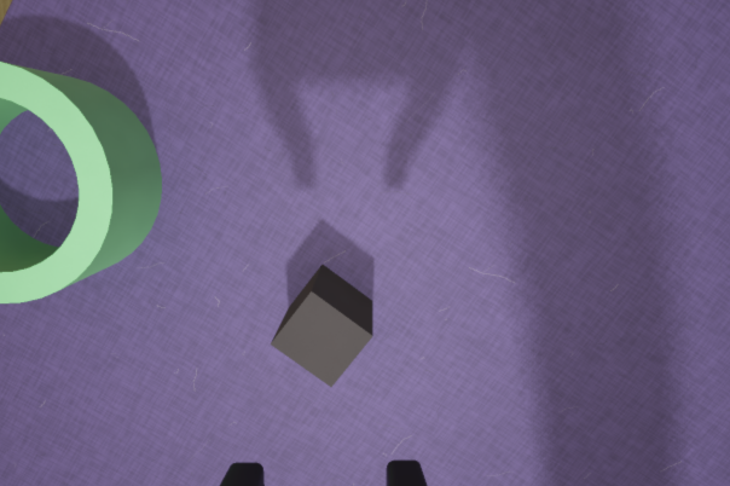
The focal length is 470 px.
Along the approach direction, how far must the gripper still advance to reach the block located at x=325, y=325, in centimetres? 8.7 centimetres.
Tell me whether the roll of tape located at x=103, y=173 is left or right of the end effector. Left.
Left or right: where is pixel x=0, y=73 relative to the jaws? Left.
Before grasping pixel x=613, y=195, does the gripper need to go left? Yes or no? No.
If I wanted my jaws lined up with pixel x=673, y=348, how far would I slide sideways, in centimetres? 18.5 centimetres to the right.
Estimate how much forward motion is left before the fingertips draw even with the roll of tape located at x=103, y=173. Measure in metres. 0.088 metres.
